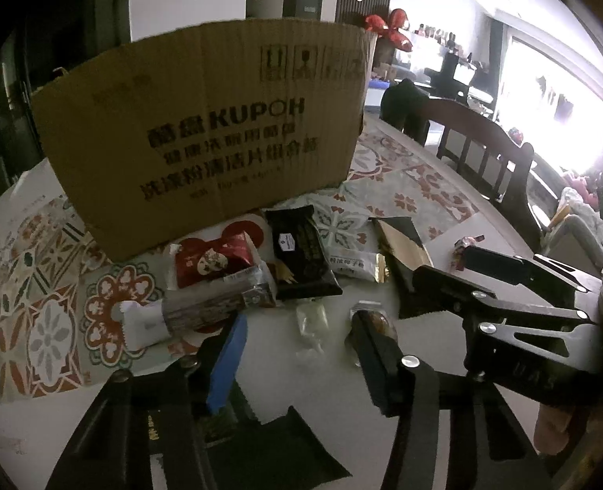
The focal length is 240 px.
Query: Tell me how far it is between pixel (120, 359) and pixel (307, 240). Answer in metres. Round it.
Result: 0.16 m
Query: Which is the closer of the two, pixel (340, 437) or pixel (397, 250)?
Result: pixel (340, 437)
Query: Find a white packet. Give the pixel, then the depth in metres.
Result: (349, 262), 0.16 m
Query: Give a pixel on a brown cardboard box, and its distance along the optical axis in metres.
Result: (207, 144), 0.13 m
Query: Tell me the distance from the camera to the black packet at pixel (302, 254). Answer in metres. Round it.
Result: 0.16 m
